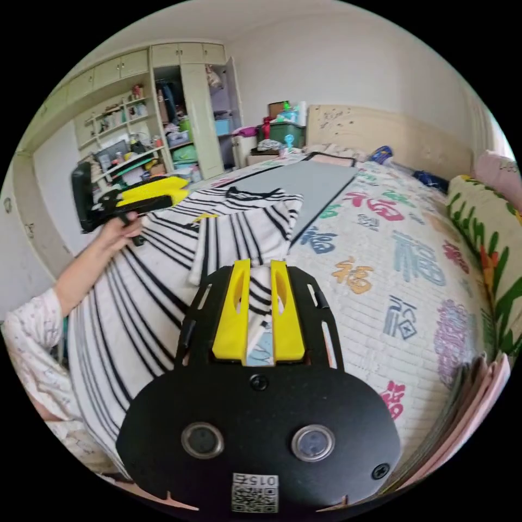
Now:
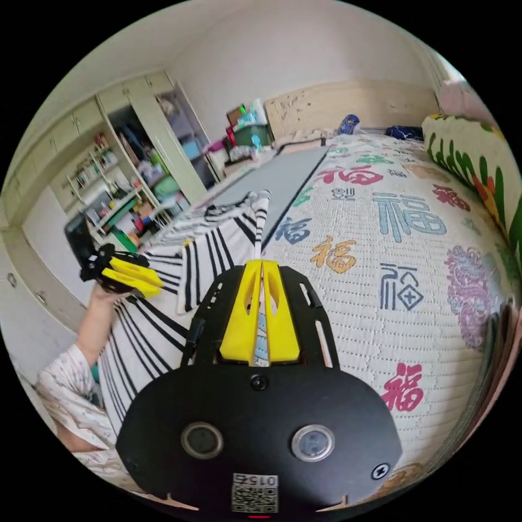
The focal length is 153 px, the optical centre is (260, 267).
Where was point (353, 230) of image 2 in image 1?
[372, 258]
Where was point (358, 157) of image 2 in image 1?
[384, 191]
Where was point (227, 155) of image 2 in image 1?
[256, 144]
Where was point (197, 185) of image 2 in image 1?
[215, 163]
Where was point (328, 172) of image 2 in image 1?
[357, 196]
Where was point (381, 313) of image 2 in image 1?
[383, 337]
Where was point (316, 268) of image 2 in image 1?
[336, 283]
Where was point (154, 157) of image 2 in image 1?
[183, 123]
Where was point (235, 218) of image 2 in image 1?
[263, 209]
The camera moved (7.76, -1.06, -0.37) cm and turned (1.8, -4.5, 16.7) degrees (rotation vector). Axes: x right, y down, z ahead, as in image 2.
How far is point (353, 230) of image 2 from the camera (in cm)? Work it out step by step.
Match in image 1: (372, 258)
Lens distortion: too large to triangulate
Depth ≈ 31.3 cm
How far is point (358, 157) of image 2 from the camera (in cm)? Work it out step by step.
Match in image 1: (384, 191)
Lens distortion: too large to triangulate
Depth ≈ 64.2 cm
